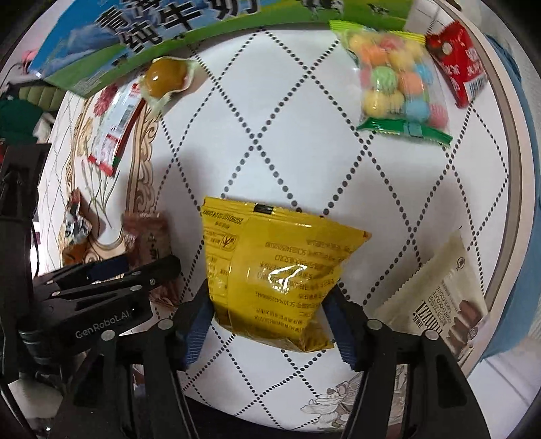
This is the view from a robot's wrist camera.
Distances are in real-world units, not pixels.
Pixel (403, 245) lies at a distance from pixel (290, 407) of about 187 millimeters.
The distance between the camera and pixel (281, 171) comes out to 138 millimeters.
Pixel (196, 385) lies at roughly 190 millimeters from the camera.
